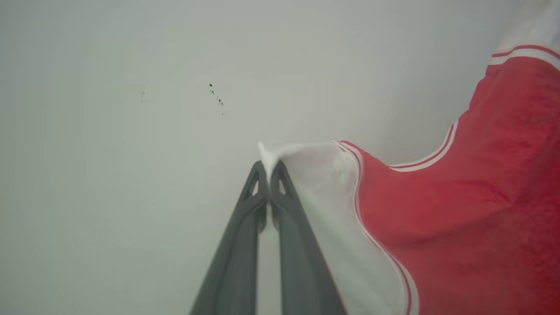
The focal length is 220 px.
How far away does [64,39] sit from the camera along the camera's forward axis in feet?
1.00

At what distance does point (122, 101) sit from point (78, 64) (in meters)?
0.09

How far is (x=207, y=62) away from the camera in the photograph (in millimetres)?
349

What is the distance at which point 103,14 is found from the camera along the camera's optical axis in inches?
12.17

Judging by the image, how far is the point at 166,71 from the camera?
1.104 ft

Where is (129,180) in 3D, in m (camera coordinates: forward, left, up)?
(0.346, 0.249, -0.050)

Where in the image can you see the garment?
(459, 210)

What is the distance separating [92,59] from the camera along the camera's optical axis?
31.5 cm

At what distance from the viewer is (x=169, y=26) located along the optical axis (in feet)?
1.07

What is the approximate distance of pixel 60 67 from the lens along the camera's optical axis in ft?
1.01

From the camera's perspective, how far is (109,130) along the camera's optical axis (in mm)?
335

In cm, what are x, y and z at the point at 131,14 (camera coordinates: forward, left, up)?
(31.5, 22.6, 20.8)

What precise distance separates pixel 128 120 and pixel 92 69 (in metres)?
0.09

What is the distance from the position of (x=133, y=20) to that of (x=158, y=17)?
0.124ft

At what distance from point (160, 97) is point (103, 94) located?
8.4 cm

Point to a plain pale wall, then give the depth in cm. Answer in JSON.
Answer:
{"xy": [131, 184], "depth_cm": 34.7}
